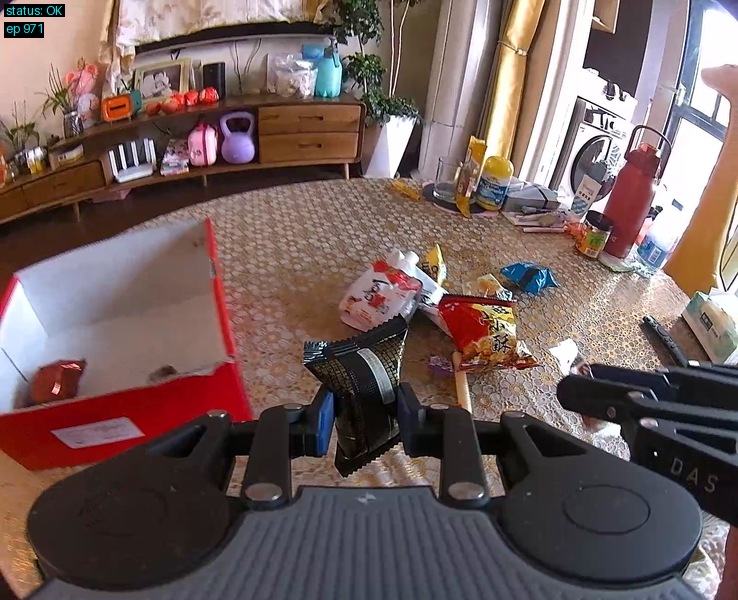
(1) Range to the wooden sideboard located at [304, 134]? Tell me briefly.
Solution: Looks like 59.7 in.
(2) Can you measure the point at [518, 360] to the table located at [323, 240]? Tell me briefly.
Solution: I get 13.1 in.
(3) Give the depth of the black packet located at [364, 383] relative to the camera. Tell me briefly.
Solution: About 5.4 in.
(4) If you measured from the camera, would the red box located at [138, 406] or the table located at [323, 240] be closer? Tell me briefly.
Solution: The closer one is the red box.
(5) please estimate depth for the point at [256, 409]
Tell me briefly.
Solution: 12.1 in from the camera.
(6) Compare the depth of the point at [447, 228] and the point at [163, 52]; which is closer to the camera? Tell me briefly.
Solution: Looks like the point at [447, 228].
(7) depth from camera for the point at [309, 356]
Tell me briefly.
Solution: Depth: 5.7 in.
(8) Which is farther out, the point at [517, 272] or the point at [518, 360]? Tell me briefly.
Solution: It's the point at [517, 272].
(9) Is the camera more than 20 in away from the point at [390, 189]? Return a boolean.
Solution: True
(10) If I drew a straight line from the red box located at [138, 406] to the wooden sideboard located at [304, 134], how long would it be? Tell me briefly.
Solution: Approximately 63.3 in.
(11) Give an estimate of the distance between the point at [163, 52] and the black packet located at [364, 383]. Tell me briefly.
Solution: Around 81.1 in, point to point.
